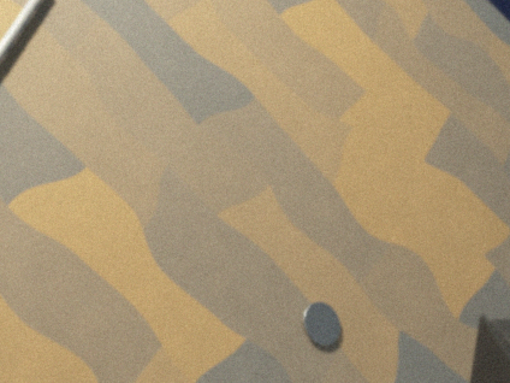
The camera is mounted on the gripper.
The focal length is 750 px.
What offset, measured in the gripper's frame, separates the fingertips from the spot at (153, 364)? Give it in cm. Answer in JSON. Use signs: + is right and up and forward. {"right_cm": 0.4, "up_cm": -14.0, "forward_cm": 18.6}
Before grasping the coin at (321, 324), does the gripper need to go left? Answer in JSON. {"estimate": false}
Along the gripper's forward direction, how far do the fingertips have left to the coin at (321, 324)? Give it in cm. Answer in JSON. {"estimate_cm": 22.2}
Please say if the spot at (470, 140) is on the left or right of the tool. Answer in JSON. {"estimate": "right"}
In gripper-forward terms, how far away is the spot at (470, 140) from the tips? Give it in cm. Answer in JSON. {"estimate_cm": 33.6}
